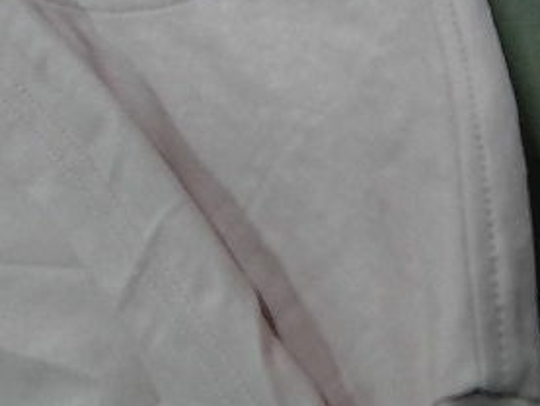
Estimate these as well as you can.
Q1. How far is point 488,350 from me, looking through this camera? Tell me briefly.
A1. 17.0 centimetres from the camera.

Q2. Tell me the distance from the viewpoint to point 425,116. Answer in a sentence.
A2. It's roughly 20.2 centimetres from the lens.

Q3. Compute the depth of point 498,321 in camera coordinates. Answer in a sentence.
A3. I'd estimate 17.2 centimetres.

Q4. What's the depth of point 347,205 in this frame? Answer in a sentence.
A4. The depth is 21.0 centimetres.

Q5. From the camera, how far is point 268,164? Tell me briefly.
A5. Maybe 22.0 centimetres.

